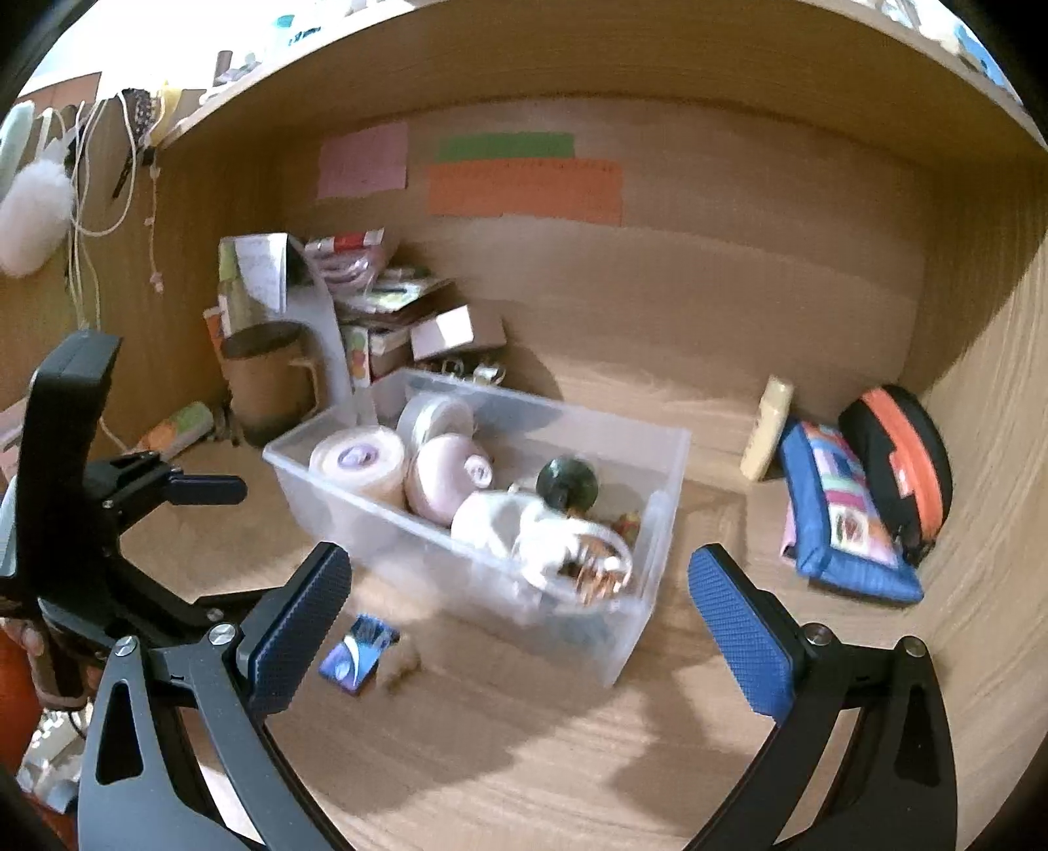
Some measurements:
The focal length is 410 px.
**Question:** width of the dark green bottle at (x=566, y=484)? In mm, please. A rough figure will do. Leave out the unit.
**Answer:** 41

**Question:** checking depth order, the blue patchwork pouch or the cream bottle at (x=766, y=429) nearer the camera?
**Answer:** blue patchwork pouch

**Question:** How far does the dark green bottle at (x=566, y=484) lie from the point of view of this shot? In mm, please. A rough figure will do. Leave out the unit.
**Answer:** 249

**Question:** Work out whether the brown mug or the small blue packet is the more distant one.
**Answer:** brown mug

